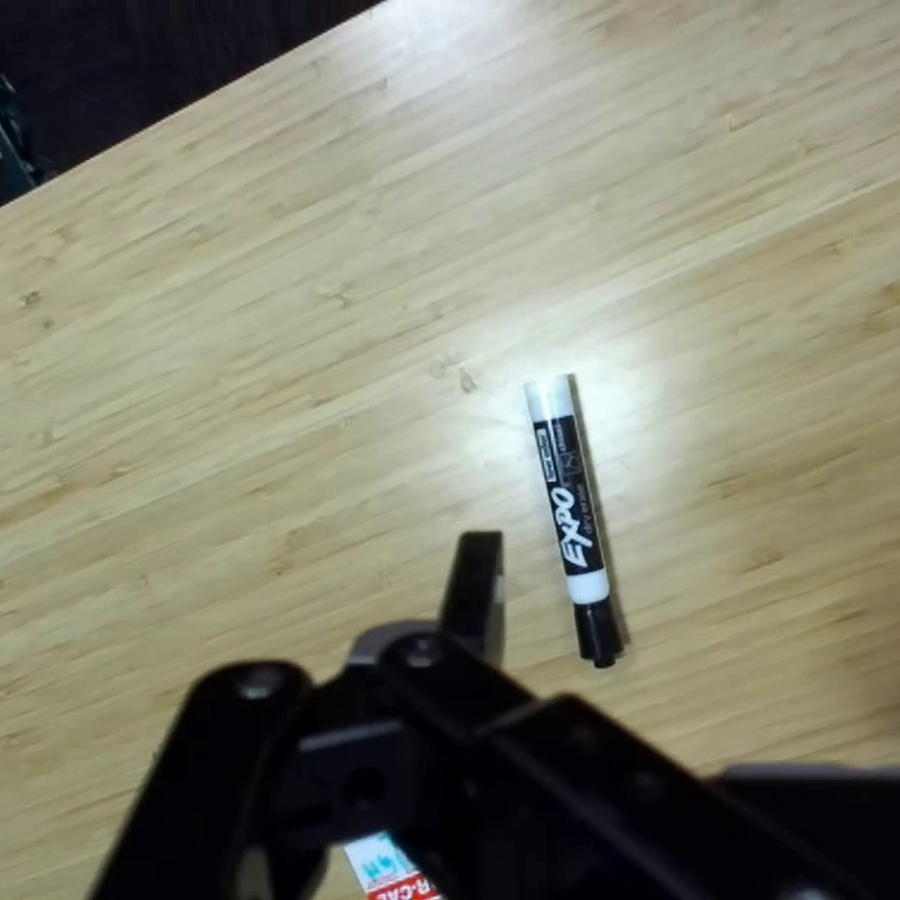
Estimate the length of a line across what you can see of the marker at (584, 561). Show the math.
True size ~ 11.9 cm
Endpoints: (546, 379), (607, 666)
Apparent size = sqrt((607 - 546)**2 + (666 - 379)**2) = 293 px
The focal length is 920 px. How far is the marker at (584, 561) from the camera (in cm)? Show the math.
Distance = focal length * true size / apparent size = 920 * 11.9 / 293 = 37.4 cm
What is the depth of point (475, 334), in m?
0.387
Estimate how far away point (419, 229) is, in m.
0.387
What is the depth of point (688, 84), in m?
0.361
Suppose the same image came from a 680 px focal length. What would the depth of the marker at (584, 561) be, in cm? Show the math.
Distance = focal length * true size / apparent size = 680 * 11.9 / 293 = 27.6 cm
